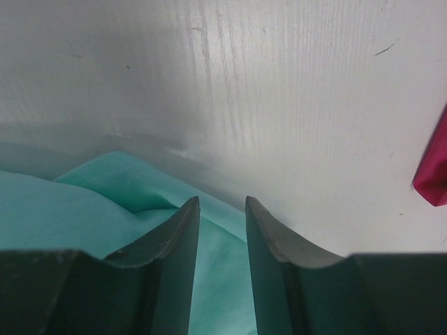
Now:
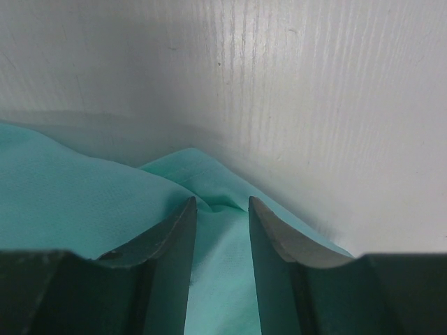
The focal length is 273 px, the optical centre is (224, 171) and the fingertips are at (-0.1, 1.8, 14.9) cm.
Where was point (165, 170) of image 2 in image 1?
[85, 177]
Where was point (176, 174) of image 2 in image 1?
[97, 180]
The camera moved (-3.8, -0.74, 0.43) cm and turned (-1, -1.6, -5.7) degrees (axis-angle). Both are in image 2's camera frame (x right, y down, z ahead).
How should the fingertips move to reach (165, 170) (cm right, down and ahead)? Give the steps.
Match in image 1: (85, 177)
Lens distortion: small
With the camera's turn undone = (85, 177) rotated by (1, 1.6, 5.7) degrees = (95, 159)
Shift in x = 95 - 165 = -70 px
Pixels from centre = 95 - 224 = -129 px
Depth = (focal length * move right - pixels from centre * move ahead) / shift = (273 * (-3.8) - (-129) * 0.43) / (-70) = (-1037.4 - (-55.47)) / (-70) = -981.93 / (-70) = 14.0 cm
Right of the camera = (x - centre x) * depth / focal length = (165 - 224) * 14.0 / 273 = -3.0 cm
Down from the camera = (y - centre y) * depth / focal length = (170 - 171) * 14.0 / 273 = -0.1 cm
From the fingertips = (right, down, depth) - fingertips = (-3.0, -0.1, 14.0) - (-0.1, 1.8, 14.9) = (-2.9, -1.9, -0.9) cm
If I closed now, would that point be between the fingertips? no
